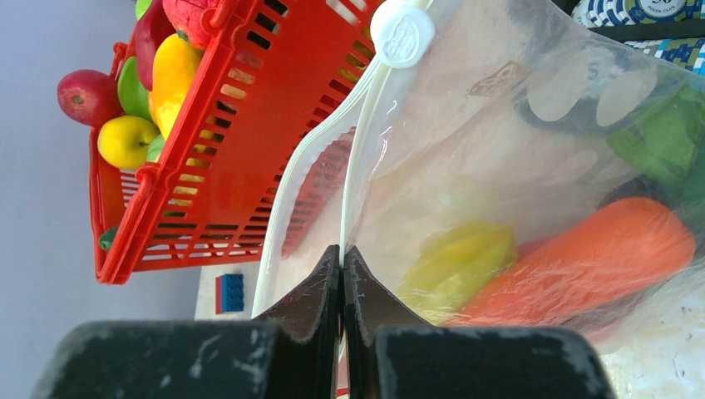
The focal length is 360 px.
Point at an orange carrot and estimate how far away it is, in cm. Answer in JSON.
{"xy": [628, 247], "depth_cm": 21.5}
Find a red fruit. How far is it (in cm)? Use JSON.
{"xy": [86, 91], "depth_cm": 45.9}
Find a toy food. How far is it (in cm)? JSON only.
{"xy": [468, 255], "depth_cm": 23.3}
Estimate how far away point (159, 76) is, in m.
0.332
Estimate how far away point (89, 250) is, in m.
0.651
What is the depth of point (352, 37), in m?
0.346
